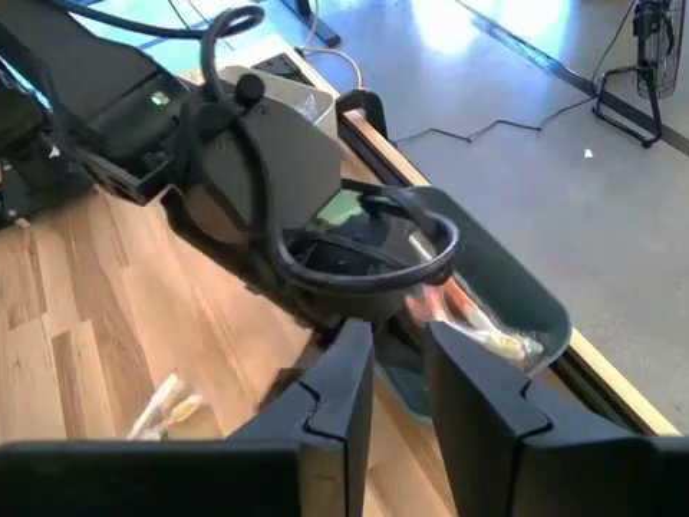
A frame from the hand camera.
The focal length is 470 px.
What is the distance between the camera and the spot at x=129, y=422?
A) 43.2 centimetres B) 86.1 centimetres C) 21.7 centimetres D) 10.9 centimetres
A
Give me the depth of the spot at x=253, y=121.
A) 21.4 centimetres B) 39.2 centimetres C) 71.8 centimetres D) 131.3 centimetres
A
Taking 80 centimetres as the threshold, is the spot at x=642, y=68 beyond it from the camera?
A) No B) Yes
B
